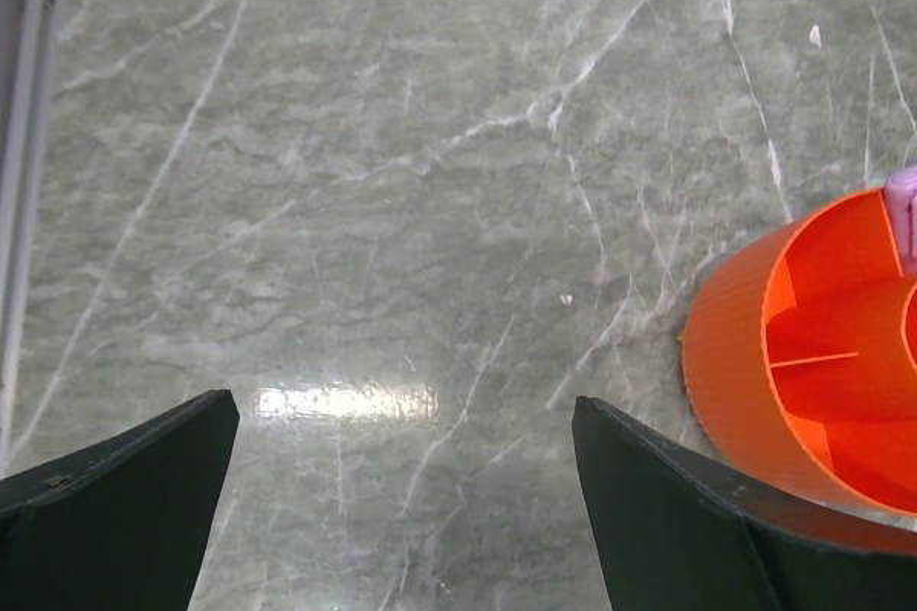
(1) Is the pink-capped marker at <902, 184> hovering to the left of the claw? Reply YES or NO.
Solution: NO
(2) Up or down in the image: which way must the orange organiser at <800, 341> move to reach the pink-capped marker at <902, 184>?
Solution: up
(3) Would the gripper's fingertips be past the orange organiser at <800, 341> after a 2.5 inches push forward? Reply YES or NO.
Solution: NO
(4) Does the orange organiser at <800, 341> have to be shifted right or left in the frame to come in line with the gripper?
Solution: left
(5) Would the gripper fingertips undershoot the pink-capped marker at <902, 184> given a forward move of 11 inches? Reply YES or NO.
Solution: NO
